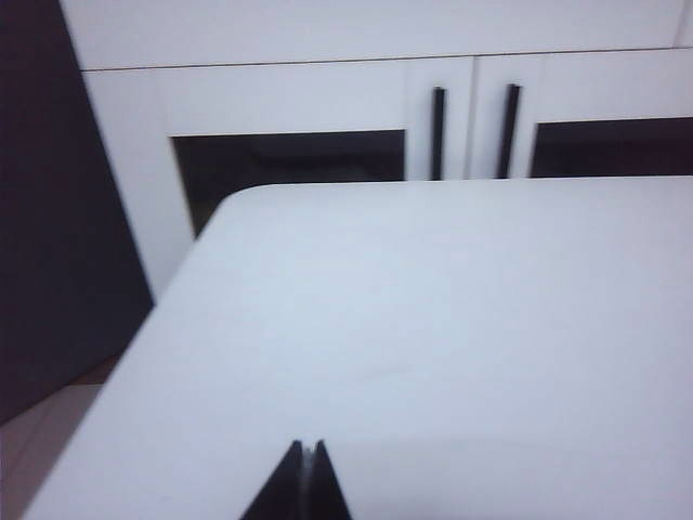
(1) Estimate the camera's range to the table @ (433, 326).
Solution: Around 31.3 cm.
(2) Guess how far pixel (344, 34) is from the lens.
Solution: Around 48.7 cm.
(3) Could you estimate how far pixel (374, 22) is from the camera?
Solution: Around 48.1 cm.
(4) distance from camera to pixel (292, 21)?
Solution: Around 48.0 cm.
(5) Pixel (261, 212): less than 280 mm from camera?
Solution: Nope.
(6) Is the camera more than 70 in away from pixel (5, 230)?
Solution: Nope.
